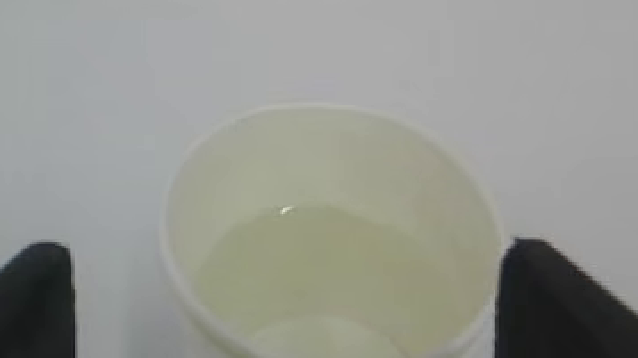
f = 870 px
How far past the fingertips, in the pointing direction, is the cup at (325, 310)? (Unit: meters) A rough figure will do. 0.09 m
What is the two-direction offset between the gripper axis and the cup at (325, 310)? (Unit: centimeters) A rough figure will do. right 1 cm and down 6 cm
